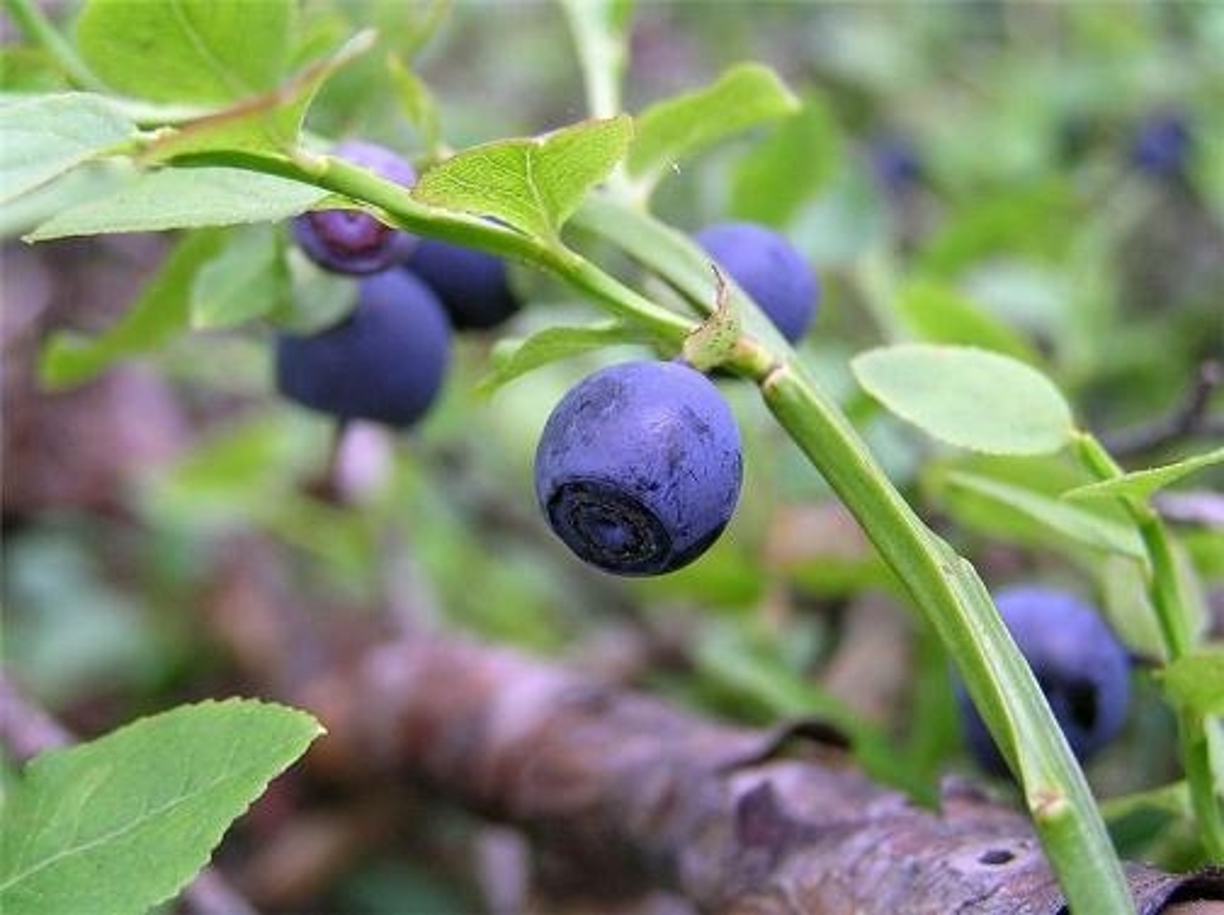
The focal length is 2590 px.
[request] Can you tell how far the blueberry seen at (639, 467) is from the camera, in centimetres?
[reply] The blueberry seen at (639, 467) sits about 9.2cm away.
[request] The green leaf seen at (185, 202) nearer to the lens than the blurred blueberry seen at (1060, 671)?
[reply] yes
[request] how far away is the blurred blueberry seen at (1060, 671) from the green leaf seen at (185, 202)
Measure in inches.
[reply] 1.9in
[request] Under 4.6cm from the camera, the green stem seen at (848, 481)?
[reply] no
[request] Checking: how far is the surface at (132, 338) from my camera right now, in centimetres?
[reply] Depth: 12.5cm.
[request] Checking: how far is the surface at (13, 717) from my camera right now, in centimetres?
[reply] The depth is 15.1cm.
